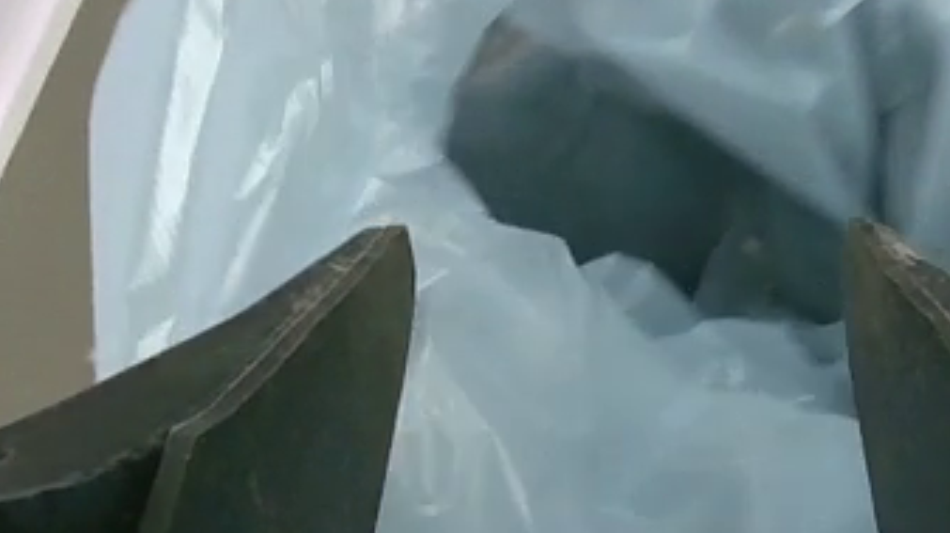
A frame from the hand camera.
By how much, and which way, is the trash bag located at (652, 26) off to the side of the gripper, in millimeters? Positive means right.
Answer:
+6
